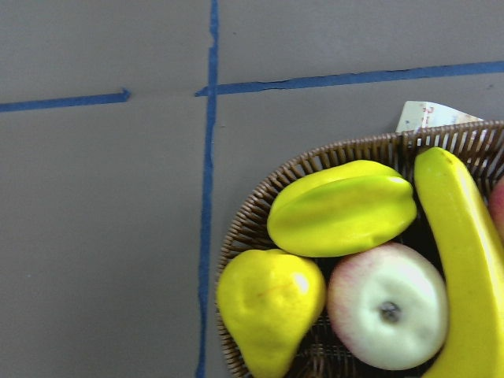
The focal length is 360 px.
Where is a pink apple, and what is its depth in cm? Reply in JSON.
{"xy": [387, 303], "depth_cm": 21.9}
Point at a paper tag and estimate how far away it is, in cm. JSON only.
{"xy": [419, 114], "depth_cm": 30.7}
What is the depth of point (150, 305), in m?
0.333
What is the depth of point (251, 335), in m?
0.237
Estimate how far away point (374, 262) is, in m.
0.229
